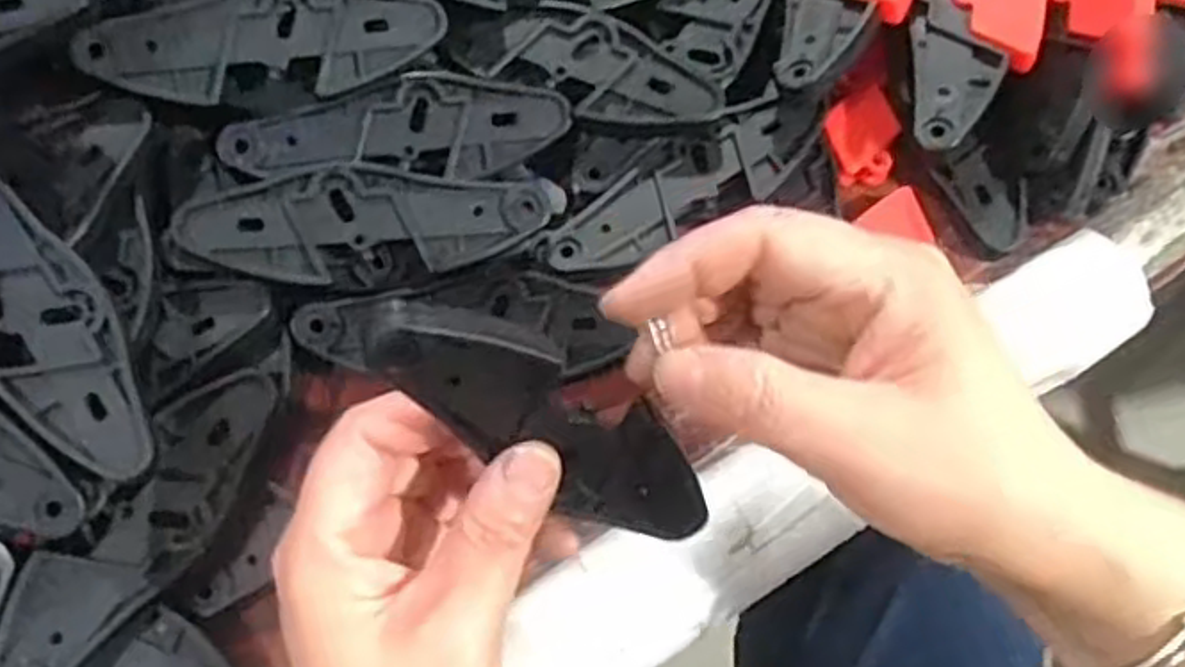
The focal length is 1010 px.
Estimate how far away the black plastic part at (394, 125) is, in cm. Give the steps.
Edges: (224, 129), (570, 129)
Actual size ≈ 12.8 cm
Size in the image = 570 - 224 = 346 px
Depth = focal length × actual size / size in the image = 1010 × 12.8 / 346 = 37.4 cm
